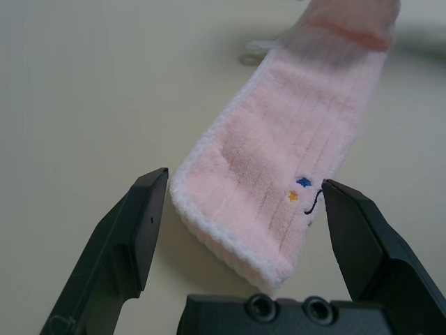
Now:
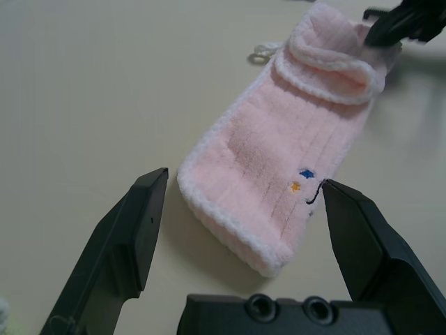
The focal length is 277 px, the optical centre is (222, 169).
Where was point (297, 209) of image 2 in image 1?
[295, 220]
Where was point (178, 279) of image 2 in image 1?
[173, 298]
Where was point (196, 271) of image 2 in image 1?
[192, 289]
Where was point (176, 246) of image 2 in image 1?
[170, 262]
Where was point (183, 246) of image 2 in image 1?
[178, 262]
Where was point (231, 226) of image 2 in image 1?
[228, 243]
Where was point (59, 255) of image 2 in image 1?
[45, 277]
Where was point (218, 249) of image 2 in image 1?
[214, 264]
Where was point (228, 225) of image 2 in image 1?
[225, 241]
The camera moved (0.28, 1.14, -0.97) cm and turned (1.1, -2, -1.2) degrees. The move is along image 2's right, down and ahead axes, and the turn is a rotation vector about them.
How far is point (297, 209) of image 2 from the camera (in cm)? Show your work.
Same point in image 1: (295, 220)
Lens distortion: small
With the camera's turn undone = (295, 220) rotated by (-1.1, 2, 1.2) degrees = (305, 228)
Disparity in y = 228 − 209 = 19 px
Pixels from centre = 228 − 169 = 59 px
Depth = (focal length × move down − pixels from centre × move ahead) ÷ disparity = (277 × 1.14 − 59 × (-0.97)) ÷ 19 = (315.78 − (-57.23)) ÷ 19 = 373.01 ÷ 19 = 19.6 cm
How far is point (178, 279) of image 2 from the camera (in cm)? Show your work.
Same point in image 1: (173, 298)
Lens distortion: small
With the camera's turn undone = (173, 298) rotated by (-1.1, 2, 1.2) degrees = (180, 303)
Disparity in y = 303 − 279 = 24 px
Pixels from centre = 303 − 169 = 134 px
Depth = (focal length × move down − pixels from centre × move ahead) ÷ disparity = (277 × 1.14 − 134 × (-0.97)) ÷ 24 = (315.78 − (-129.98)) ÷ 24 = 445.76 ÷ 24 = 18.6 cm
